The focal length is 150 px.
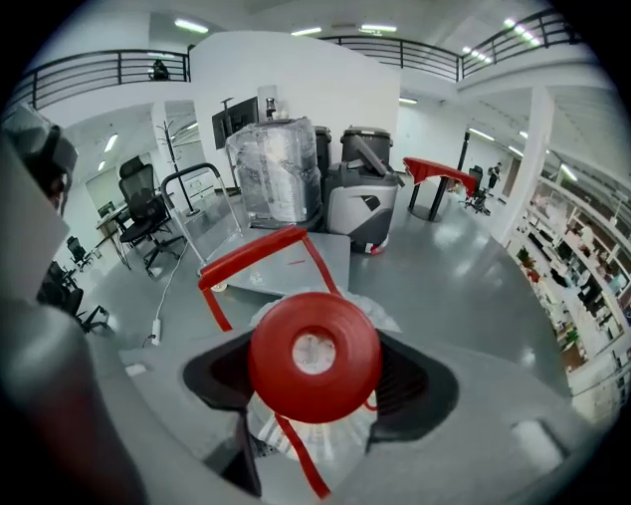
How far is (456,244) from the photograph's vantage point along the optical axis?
1.443 m

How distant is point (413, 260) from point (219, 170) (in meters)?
4.086

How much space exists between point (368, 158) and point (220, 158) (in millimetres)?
3415

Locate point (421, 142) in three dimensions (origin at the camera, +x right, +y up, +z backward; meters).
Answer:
(3.225, 3.364, -3.449)

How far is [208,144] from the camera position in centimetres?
254.9

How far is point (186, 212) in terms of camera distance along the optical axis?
2.484 meters

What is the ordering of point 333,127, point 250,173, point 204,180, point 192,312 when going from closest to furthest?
point 192,312, point 250,173, point 333,127, point 204,180

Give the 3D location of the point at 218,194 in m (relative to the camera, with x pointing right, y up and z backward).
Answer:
(-2.388, 1.432, -3.220)

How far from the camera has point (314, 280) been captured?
88.7cm

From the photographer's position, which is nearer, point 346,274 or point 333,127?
point 346,274

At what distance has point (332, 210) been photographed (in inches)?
46.30

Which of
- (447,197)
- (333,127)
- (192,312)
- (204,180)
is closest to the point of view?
(192,312)

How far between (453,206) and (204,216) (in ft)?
13.232

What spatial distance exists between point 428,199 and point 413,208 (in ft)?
2.842

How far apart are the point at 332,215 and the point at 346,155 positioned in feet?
3.013

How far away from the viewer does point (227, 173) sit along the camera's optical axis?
294.1cm

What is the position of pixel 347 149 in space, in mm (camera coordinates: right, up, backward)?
(366, 1168, -1507)

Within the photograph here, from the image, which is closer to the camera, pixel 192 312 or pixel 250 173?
pixel 192 312

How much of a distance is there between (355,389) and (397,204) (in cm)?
272.3

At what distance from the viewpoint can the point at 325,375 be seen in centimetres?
6.7

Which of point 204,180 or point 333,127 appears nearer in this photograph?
point 333,127

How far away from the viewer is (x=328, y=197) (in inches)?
45.03

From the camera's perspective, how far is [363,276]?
114.5cm
